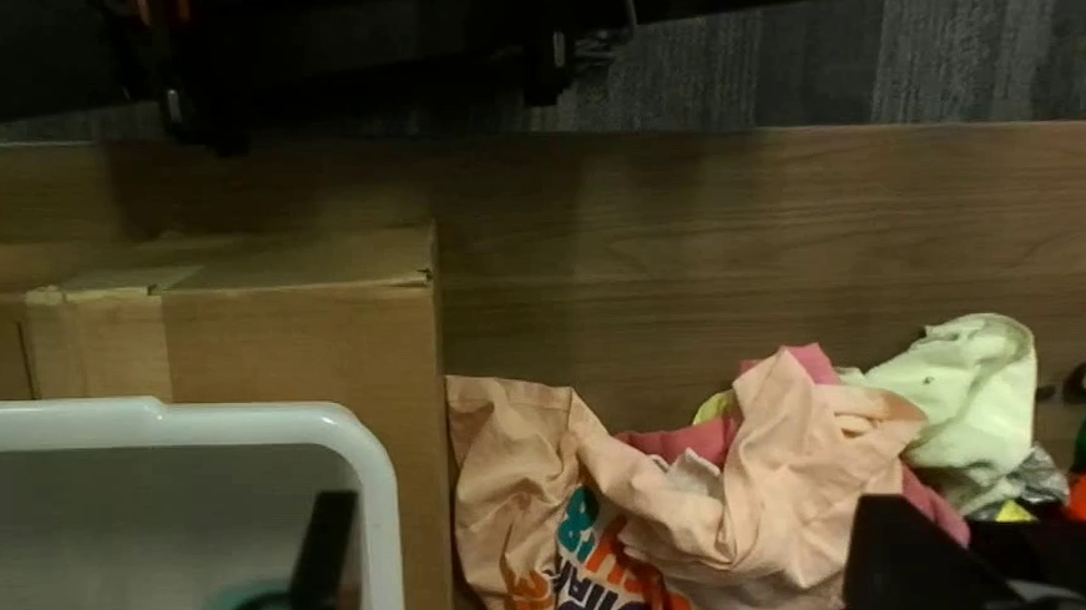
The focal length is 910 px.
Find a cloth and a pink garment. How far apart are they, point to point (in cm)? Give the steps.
Cloth: pixel (965, 371), depth ~ 68.5 cm
Pink garment: pixel (706, 439), depth ~ 68.3 cm
Difference in the image plane ~ 20.1 cm
Depth difference = 68.5 - 68.3 = 0.2 cm
Straight-line distance = sqrt(difference in the image plane**2 + depth difference**2) = sqrt(20.1**2 + 0.2**2) = 20.1 cm
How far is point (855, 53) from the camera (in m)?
1.45
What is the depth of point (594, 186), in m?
0.69
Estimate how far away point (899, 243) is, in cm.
69.5
